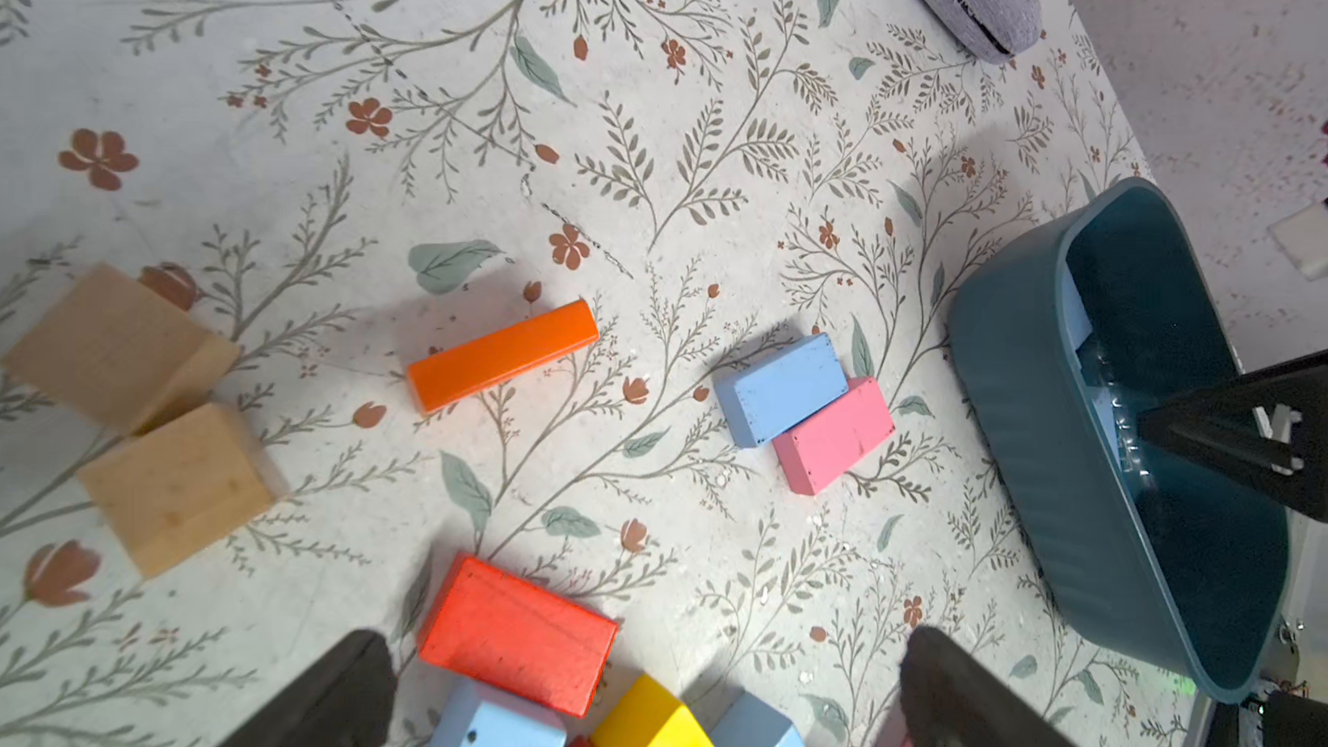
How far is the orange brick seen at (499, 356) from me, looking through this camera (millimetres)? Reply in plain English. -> From the viewpoint of this photo, the orange brick seen at (499, 356) is 177 mm away.
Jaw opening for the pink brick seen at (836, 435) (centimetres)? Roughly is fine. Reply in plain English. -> The span of the pink brick seen at (836, 435) from edge to edge is 3 cm.
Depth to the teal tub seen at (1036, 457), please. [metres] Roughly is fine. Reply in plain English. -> The distance from the camera to the teal tub seen at (1036, 457) is 0.29 m.
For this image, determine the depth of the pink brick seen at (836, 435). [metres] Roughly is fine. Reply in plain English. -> The camera sees the pink brick seen at (836, 435) at a depth of 0.25 m.
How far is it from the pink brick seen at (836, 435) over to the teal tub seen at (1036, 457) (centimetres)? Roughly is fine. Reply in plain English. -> The straight-line distance between the pink brick seen at (836, 435) and the teal tub seen at (1036, 457) is 13 cm.
